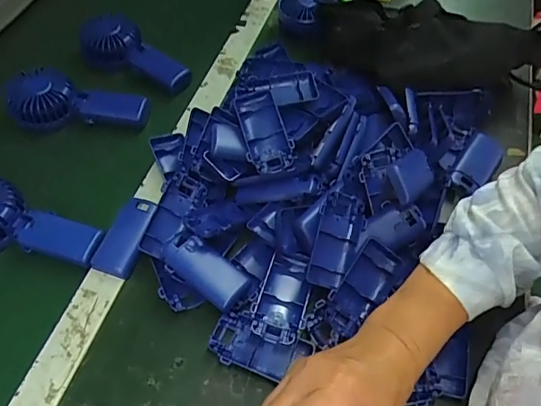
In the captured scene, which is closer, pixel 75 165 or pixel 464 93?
pixel 464 93

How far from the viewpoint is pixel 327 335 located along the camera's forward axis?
452mm

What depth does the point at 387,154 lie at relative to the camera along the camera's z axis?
481 mm

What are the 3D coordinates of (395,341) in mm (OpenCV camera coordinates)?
(91, 101, 346)

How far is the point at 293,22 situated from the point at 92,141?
0.31 meters

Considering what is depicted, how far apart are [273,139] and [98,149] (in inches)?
10.50

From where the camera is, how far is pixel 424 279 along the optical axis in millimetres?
378

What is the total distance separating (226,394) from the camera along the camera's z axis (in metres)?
0.43

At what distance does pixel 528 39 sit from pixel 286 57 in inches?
11.49

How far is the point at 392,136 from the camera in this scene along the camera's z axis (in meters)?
0.50

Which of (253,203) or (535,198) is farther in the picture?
(253,203)

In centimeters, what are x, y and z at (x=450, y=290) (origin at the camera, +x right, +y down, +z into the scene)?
(13.8, 6.7, 36.4)

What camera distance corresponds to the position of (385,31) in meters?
0.54

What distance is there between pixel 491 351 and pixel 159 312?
1.022 feet

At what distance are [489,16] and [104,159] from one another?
0.74 meters

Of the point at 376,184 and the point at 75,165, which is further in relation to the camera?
the point at 75,165

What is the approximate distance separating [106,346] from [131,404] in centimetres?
6.2

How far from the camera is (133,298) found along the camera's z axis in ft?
1.56

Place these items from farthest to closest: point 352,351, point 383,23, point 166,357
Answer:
point 383,23
point 166,357
point 352,351

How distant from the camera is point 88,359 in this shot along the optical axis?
1.459 ft

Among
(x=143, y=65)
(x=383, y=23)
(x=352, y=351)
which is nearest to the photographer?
(x=352, y=351)

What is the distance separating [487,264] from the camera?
0.36m

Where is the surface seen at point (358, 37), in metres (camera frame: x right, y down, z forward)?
(0.105, -0.197, 0.566)
